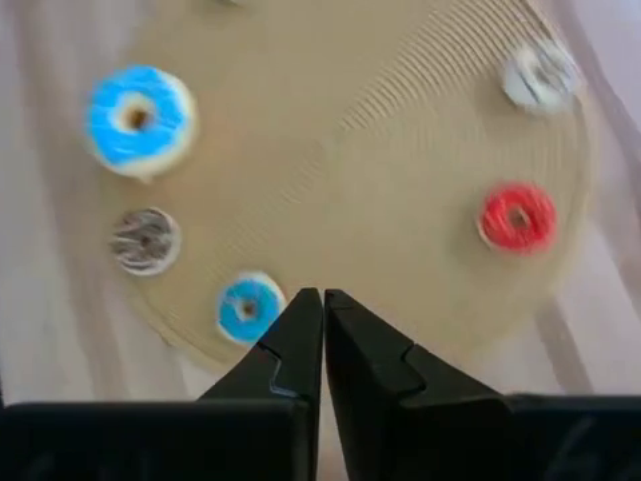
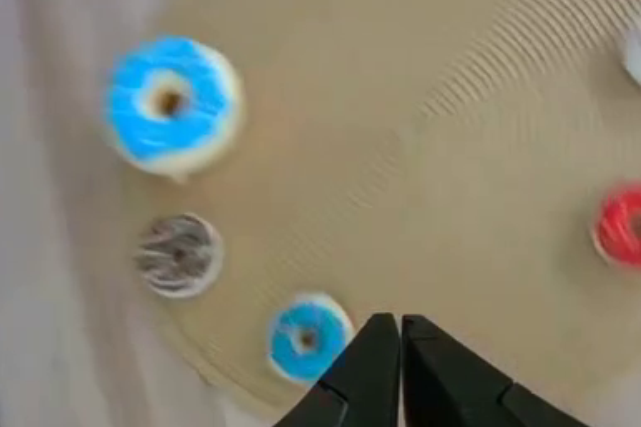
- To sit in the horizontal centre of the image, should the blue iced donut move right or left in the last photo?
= right
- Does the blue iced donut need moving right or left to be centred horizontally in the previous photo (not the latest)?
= right
